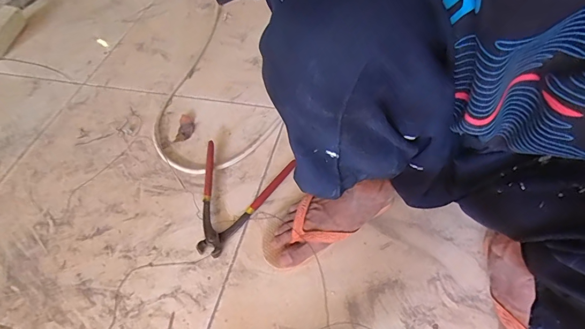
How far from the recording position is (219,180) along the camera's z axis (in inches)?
25.42

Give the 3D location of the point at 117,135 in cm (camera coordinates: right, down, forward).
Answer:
(-33.9, -5.7, 70.7)

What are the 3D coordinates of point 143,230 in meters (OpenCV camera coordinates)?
(-0.243, 0.108, 0.593)

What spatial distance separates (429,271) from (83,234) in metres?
0.546

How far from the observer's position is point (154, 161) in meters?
0.676

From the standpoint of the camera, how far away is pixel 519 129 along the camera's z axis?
28.7 cm

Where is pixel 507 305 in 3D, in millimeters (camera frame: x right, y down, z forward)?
(265, 174, 449)

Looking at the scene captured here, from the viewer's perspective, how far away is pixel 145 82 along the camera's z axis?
0.805 meters

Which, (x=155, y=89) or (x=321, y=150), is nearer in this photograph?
(x=321, y=150)

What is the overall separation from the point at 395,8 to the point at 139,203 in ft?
1.812

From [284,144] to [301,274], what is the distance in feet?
0.811

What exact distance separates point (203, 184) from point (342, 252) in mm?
266

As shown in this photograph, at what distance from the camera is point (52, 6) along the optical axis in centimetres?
95.1

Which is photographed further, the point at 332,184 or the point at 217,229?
the point at 217,229

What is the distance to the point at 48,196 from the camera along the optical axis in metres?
0.634

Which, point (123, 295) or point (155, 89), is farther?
point (155, 89)

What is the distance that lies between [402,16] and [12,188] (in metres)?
0.724

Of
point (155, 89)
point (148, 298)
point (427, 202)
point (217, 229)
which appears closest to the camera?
point (427, 202)

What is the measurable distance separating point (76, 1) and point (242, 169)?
0.726 meters

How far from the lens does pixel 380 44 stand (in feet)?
0.644

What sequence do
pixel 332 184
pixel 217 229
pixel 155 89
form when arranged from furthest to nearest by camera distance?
pixel 155 89 → pixel 217 229 → pixel 332 184

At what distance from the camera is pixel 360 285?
525 millimetres

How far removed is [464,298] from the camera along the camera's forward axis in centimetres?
50.1
